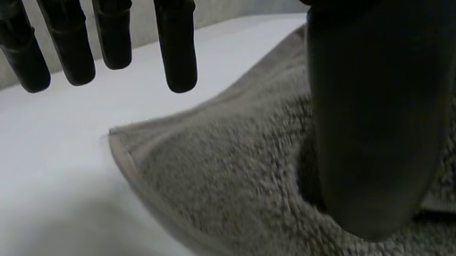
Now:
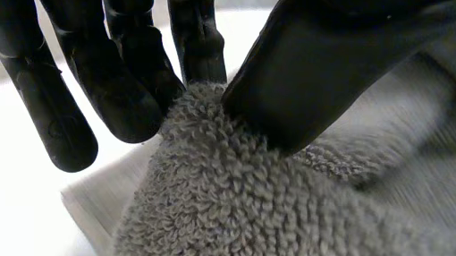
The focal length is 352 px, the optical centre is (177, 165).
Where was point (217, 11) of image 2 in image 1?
[244, 16]
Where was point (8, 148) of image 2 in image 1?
[51, 128]
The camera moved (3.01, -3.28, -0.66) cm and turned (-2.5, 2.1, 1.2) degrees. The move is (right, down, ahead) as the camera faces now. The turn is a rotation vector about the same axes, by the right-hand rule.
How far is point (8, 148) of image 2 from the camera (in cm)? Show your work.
In image 1: (51, 128)
Lens distortion: small
Without the rotation = (51, 128) rotated by (2.5, -2.1, -1.2) degrees = (35, 115)
Parallax in y = 115 - 148 = -33 px
Pixels from centre = 115 - 165 = -50 px
Depth = (focal length × move down - pixels from centre × move ahead) / parallax = (352 × (-3.28) - (-50) × (-0.66)) / (-33) = (-1154.56 - 33) / (-33) = -1187.56 / (-33) = 36.0 cm
